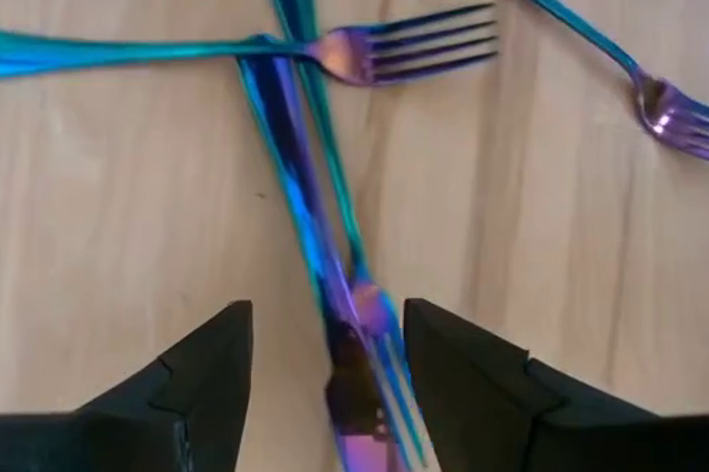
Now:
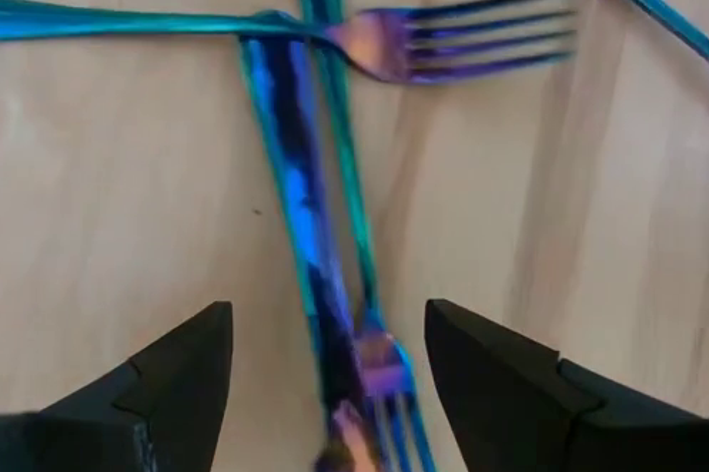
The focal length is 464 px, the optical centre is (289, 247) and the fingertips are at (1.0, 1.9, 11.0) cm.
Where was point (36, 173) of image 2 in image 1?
[78, 179]
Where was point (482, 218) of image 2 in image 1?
[441, 192]
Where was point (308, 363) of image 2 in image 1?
[312, 314]
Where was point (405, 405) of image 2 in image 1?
[392, 344]
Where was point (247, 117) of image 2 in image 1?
[247, 122]
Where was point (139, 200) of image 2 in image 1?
[164, 195]
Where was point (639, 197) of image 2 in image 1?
[564, 167]
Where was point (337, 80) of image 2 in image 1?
[317, 87]
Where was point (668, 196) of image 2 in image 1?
[587, 164]
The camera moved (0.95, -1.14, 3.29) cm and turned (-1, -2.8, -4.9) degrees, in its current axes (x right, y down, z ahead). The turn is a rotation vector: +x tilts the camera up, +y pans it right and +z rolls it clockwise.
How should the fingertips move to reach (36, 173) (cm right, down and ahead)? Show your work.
Match in image 1: (78, 179)
Lens distortion: small
With the camera's turn undone = (78, 179) rotated by (1, 2.8, 4.9) degrees = (111, 156)
Parallax in x = 111 - 36 = 75 px
Pixels from centre = 111 - 289 = -178 px
Depth = (focal length * move right - pixels from centre * move ahead) / parallax = (464 * 0.95 - (-178) * 3.29) / 75 = (440.8 - (-585.62)) / 75 = 1026.42 / 75 = 13.7 cm
Right of the camera = (x - centre x) * depth / focal length = (36 - 289) * 13.7 / 464 = -7.5 cm
Down from the camera = (y - centre y) * depth / focal length = (173 - 247) * 13.7 / 464 = -2.2 cm
Offset = (right, down, depth) - fingertips = (-7.5, -2.2, 13.7) - (1.0, 1.9, 11.0) = (-8.5, -4.1, 2.7) cm
Would the fingertips close on that exact spot? no
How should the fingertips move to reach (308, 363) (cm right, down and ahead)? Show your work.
Match in image 1: (312, 314)
Lens distortion: small
With the camera's turn undone = (312, 314) rotated by (1, 2.8, 4.9) degrees = (329, 309)
Parallax in y = 309 - 363 = -54 px
Pixels from centre = 309 - 247 = 62 px
Depth = (focal length * move down - pixels from centre * move ahead) / parallax = (464 * (-1.14) - 62 * 3.29) / (-54) = (-528.96 - 203.98) / (-54) = -732.94 / (-54) = 13.6 cm
Right of the camera = (x - centre x) * depth / focal length = (308 - 289) * 13.6 / 464 = 0.6 cm
Down from the camera = (y - centre y) * depth / focal length = (363 - 247) * 13.6 / 464 = 3.4 cm
Offset = (right, down, depth) - fingertips = (0.6, 3.4, 13.6) - (1.0, 1.9, 11.0) = (-0.4, 1.5, 2.6) cm
Would the fingertips close on that exact spot? no
